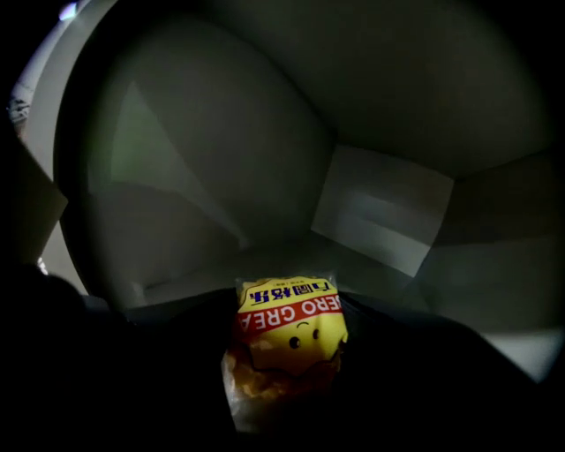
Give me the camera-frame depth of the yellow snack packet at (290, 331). Approximately 6.4cm.
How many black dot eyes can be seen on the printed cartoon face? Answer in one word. Two
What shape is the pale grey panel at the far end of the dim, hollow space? It is a four-sided shape, roughly a rectangle.
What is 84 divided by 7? 12
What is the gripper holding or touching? A yellow and red snack packet
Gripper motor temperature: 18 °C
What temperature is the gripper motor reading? 18 °C
